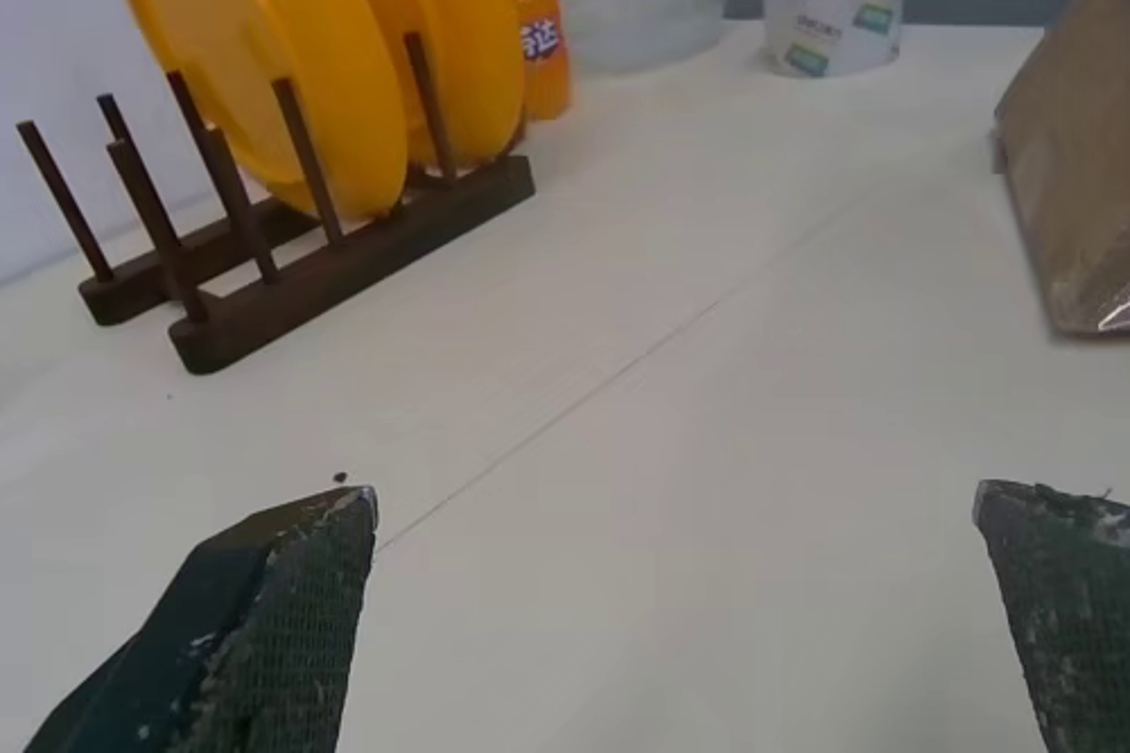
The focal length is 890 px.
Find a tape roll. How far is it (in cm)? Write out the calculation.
Pixel: (832, 7)
Endpoints: (765, 14), (902, 14)
Span in pixels = 902 - 765 = 137 px
True span ≈ 8.6 cm
Distance from the camera = focal length · true span / span in pixels = 890 · 8.6 / 137 = 55.9 cm
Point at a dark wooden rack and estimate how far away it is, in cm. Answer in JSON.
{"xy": [446, 202], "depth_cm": 44.1}
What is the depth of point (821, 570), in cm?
22.6
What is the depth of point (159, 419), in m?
0.350
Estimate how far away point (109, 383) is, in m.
0.383
